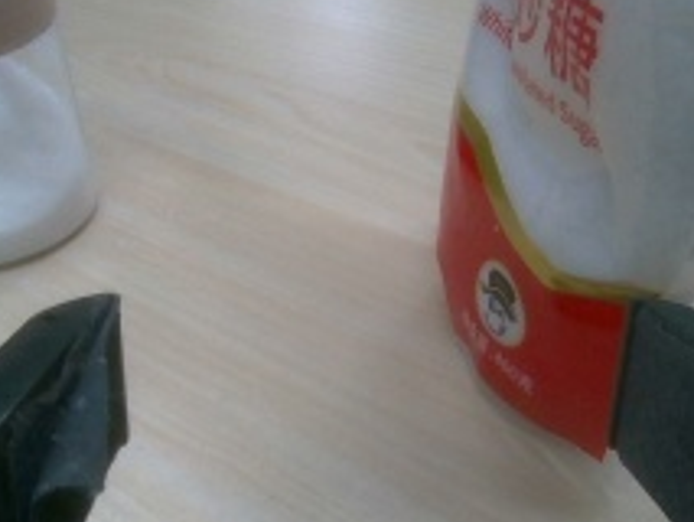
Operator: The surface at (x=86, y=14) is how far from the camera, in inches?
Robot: Approximately 17.0 inches.
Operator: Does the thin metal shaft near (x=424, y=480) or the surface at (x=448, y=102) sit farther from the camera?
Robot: I can't see the thin metal shaft here.
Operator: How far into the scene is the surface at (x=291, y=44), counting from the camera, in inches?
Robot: The surface at (x=291, y=44) sits about 15.7 inches away.
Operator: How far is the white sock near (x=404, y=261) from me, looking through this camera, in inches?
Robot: I don't see a white sock.
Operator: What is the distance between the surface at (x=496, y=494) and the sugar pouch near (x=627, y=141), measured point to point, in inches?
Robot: Around 3.8 inches.
